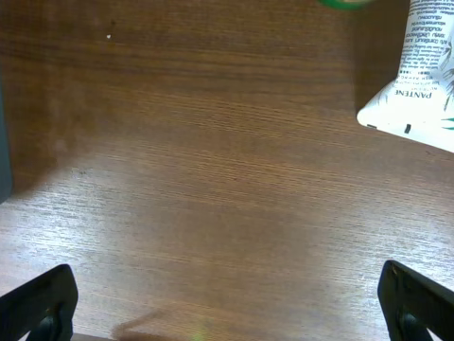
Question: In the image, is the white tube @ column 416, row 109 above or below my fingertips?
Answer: above

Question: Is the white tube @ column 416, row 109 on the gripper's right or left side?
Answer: right

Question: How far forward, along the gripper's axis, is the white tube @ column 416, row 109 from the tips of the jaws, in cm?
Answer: 13.1 centimeters

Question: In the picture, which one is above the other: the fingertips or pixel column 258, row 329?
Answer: the fingertips

